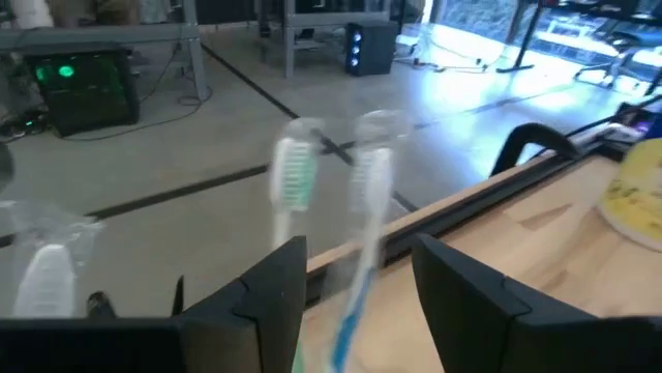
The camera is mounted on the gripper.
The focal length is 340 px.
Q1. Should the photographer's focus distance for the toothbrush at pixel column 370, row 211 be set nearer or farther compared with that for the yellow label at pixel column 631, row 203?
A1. Nearer

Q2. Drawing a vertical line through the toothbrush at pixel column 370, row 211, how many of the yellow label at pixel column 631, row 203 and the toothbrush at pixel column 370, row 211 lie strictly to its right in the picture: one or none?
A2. One

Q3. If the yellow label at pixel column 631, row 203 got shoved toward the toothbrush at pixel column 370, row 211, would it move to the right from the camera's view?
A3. No

